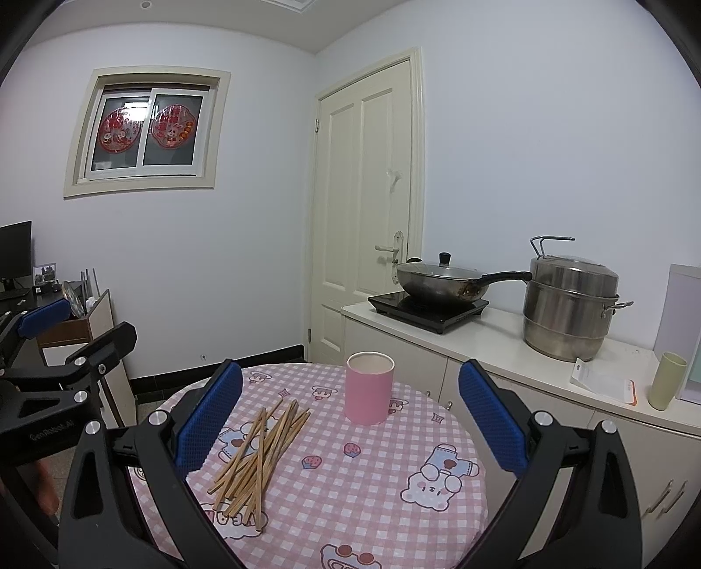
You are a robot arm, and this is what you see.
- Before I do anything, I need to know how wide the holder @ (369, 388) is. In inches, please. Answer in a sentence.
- A gripper closing on the holder @ (369, 388) needs an opening of about 3.1 inches.
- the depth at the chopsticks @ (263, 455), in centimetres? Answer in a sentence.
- The chopsticks @ (263, 455) sits 32.3 centimetres from the camera.
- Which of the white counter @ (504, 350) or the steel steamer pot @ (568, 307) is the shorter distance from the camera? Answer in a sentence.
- Checking the white counter @ (504, 350) against the steel steamer pot @ (568, 307), the one with less depth is the steel steamer pot.
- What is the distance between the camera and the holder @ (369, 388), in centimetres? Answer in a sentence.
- From where the picture was taken, the holder @ (369, 388) is about 40.9 centimetres away.
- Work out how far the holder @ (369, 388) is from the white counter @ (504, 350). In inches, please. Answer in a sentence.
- The estimated distance from the white counter @ (504, 350) to the holder @ (369, 388) is 15.3 inches.
